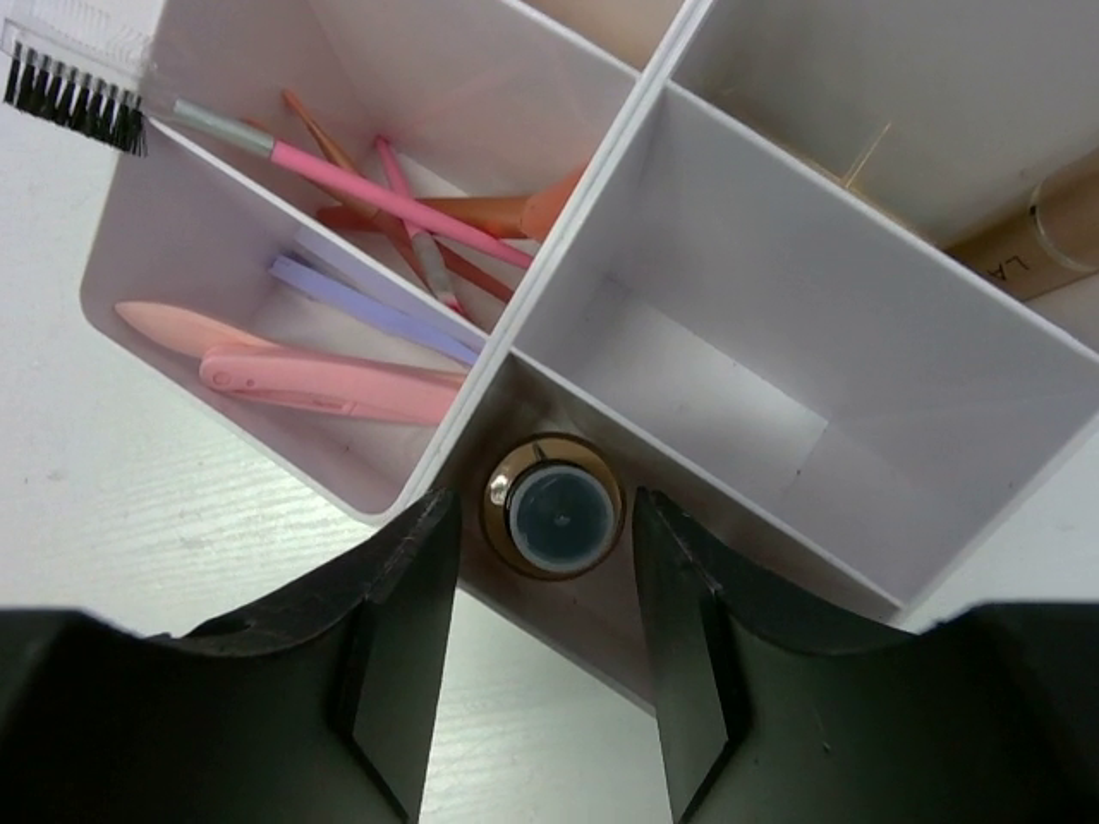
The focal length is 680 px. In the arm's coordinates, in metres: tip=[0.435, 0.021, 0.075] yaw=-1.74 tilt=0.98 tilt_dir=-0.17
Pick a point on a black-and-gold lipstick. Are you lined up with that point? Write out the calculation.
Black-and-gold lipstick: at (550, 503)
Spot straight below the gripper: (543, 503)
Offset right in the picture ≈ 0.001 m
Offset up in the picture ≈ 0.000 m
Picture right, in the arm's axes = (cos(yaw), sin(yaw)) = (cos(-1.74), sin(-1.74)) = (-0.168, -0.986)
Picture up, in the arm's axes = (-sin(yaw), cos(yaw)) = (0.986, -0.168)
Move = offset right × picture right + offset up × picture up = 0.001 × (-0.168, -0.986) + 0.000 × (0.986, -0.168) = (0.000, -0.001) m
New position = tip + move = (0.435, 0.021) + (0.000, -0.001) = (0.435, 0.020) m
Distance to move = √(0.000² + (-0.001)²) = 0.001 m
Lined up (within 0.02 m)? 0.001 < 0.02, so yes
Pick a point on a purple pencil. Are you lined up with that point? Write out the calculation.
Purple pencil: at (370, 309)
Spot straight below the gripper: (543, 503)
Offset right in the picture ≈ -0.049 m
Offset up in the picture ≈ 0.054 m
Picture right, in the arm's axes = (cos(yaw), sin(yaw)) = (cos(-1.74), sin(-1.74)) = (-0.168, -0.986)
Picture up, in the arm's axes = (-sin(yaw), cos(yaw)) = (0.986, -0.168)
Move = offset right × picture right + offset up × picture up = -0.049 × (-0.168, -0.986) + 0.054 × (0.986, -0.168) = (0.061, 0.039) m
New position = tip + move = (0.435, 0.021) + (0.061, 0.039) = (0.496, 0.060) m
Distance to move = √(0.061² + 0.039²) = 0.072 m
Lined up (within 0.02 m)? 0.072 ≥ 0.02, so no
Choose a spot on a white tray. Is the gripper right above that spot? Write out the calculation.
White tray: at (576, 258)
Spot straight below the gripper: (543, 503)
Offset right in the picture ≈ 0.007 m
Offset up in the picture ≈ 0.049 m
Picture right, in the arm's axes = (cos(yaw), sin(yaw)) = (cos(-1.74), sin(-1.74)) = (-0.168, -0.986)
Picture up, in the arm's axes = (-sin(yaw), cos(yaw)) = (0.986, -0.168)
Move = offset right × picture right + offset up × picture up = 0.007 × (-0.168, -0.986) + 0.049 × (0.986, -0.168) = (0.047, -0.015) m
New position = tip + move = (0.435, 0.021) + (0.047, -0.015) = (0.482, 0.006) m
Distance to move = √(0.047² + (-0.015)²) = 0.049 m
Lined up (within 0.02 m)? 0.049 ≥ 0.02, so no
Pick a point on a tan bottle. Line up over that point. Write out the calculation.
Tan bottle: at (1048, 241)
Spot straight below the gripper: (543, 503)
Offset right in the picture ≈ 0.099 m
Offset up in the picture ≈ 0.050 m
Picture right, in the arm's axes = (cos(yaw), sin(yaw)) = (cos(-1.74), sin(-1.74)) = (-0.168, -0.986)
Picture up, in the arm's axes = (-sin(yaw), cos(yaw)) = (0.986, -0.168)
Move = offset right × picture right + offset up × picture up = 0.099 × (-0.168, -0.986) + 0.050 × (0.986, -0.168) = (0.033, -0.106) m
New position = tip + move = (0.435, 0.021) + (0.033, -0.106) = (0.468, -0.085) m
Distance to move = √(0.033² + (-0.106)²) = 0.111 m
Lined up to begin with (within 0.02 m)? 0.111 ≥ 0.02, so no
